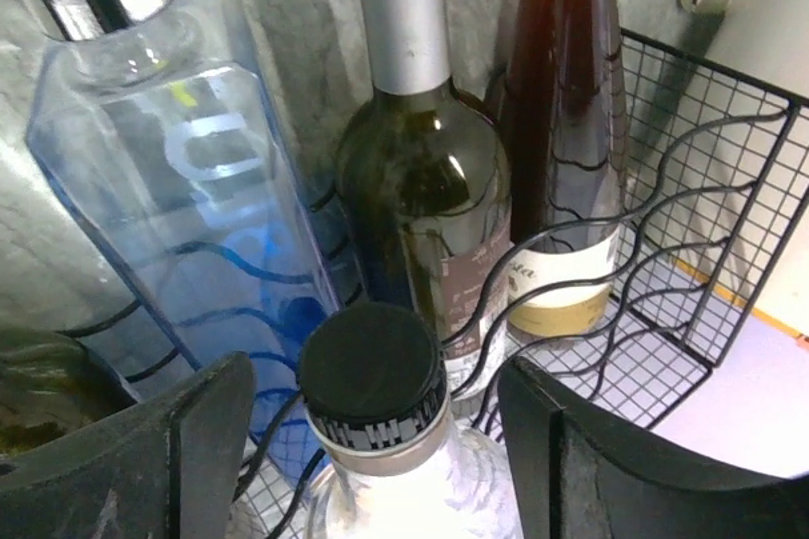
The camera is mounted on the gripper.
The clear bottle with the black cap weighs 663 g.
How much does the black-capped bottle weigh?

The black-capped bottle weighs 663 g.

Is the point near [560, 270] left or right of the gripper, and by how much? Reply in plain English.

Roughly 9.6 cm right.

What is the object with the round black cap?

It is a clear bottle.

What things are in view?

Glass bottles, a black wire rack, gripper fingers

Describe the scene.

Several glass bottles stand in a black wire rack with wavy dividers, against a mottled grey surface. Two dark gripper fingers reach in from the bottom, on either side of a clear bottle with a black cap. A pale surface is visible on the right.

